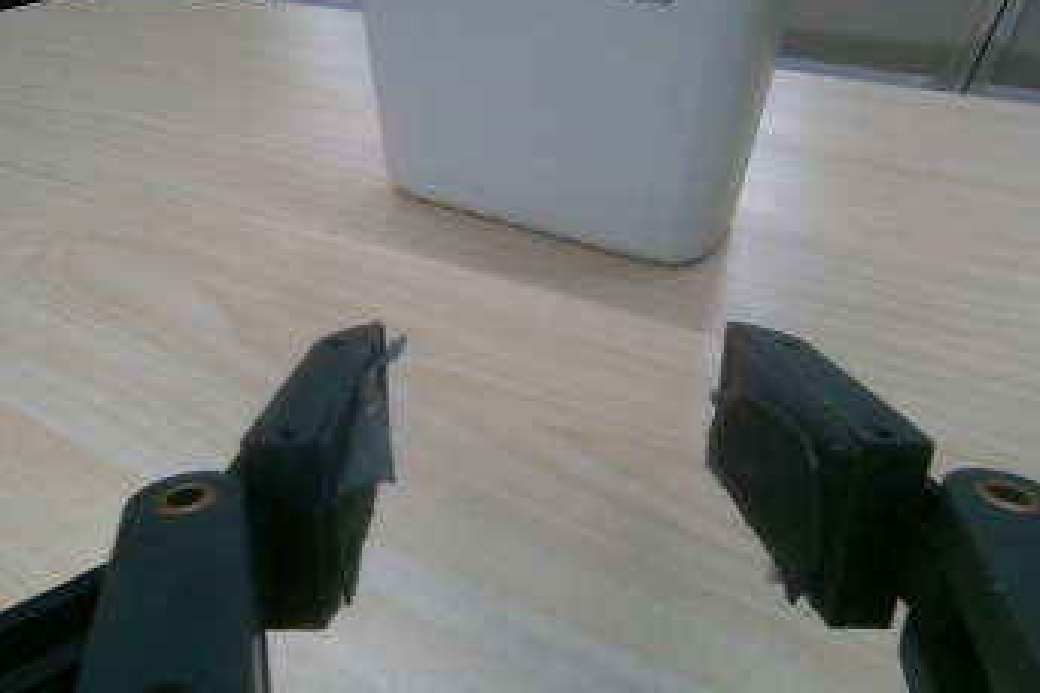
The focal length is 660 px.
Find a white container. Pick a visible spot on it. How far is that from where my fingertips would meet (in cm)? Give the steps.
Where the fingertips would meet: pixel (547, 366), depth ≈ 11.2 cm
White container: pixel (573, 77), depth ≈ 21.0 cm
Forward = object depth − fingertip depth = 21.0 − 11.2 = 9.8 cm
Right of the fingertips ≈ 1.6 cm
Down from the fingertips ≈ -8.6 cm
Total distance = √(forward² + right² + down²) = √(9.8² + 1.6² + (-8.6)²) = 13.1 cm
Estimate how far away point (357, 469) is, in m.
0.081
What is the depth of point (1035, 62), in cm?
119.6
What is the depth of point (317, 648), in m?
0.137
